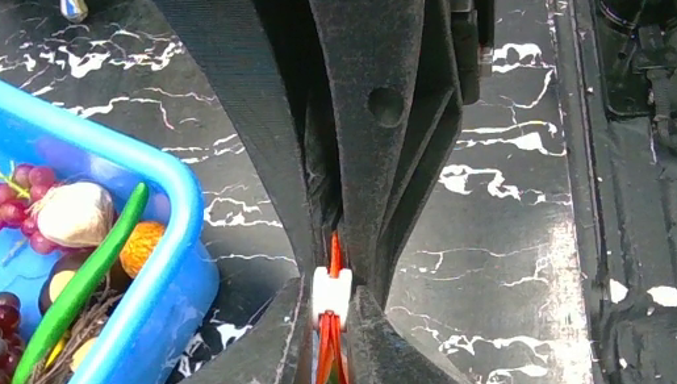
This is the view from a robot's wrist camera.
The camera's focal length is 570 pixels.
The estimated depth of the zipper at pixel x=321, y=368 from the camera is 13.2 centimetres.
The spot at x=259, y=293 lies at roughly 40.7 centimetres from the camera.
The spot at x=669, y=13 is at a depth of 41.0 centimetres.
The camera is separated from the spot at x=339, y=29 by 10.8 centimetres.
The spot at x=638, y=249 sits 37.2 centimetres from the camera.
The spot at x=189, y=129 lies at roughly 48.0 centimetres from the camera.
The straight-line distance between the spot at x=189, y=129 and the zipper at pixel x=321, y=368 is 38.0 centimetres.
